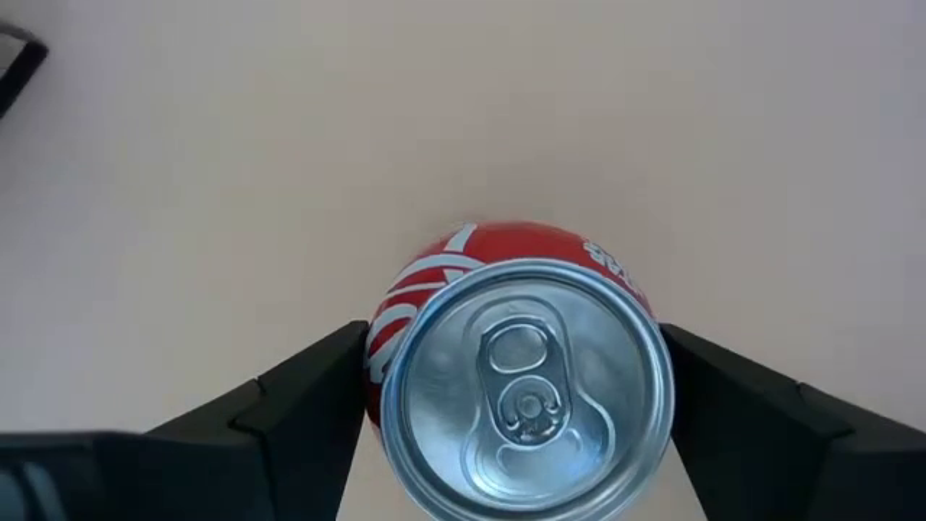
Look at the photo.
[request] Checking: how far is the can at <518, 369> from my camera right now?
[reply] Approx. 8.5cm.
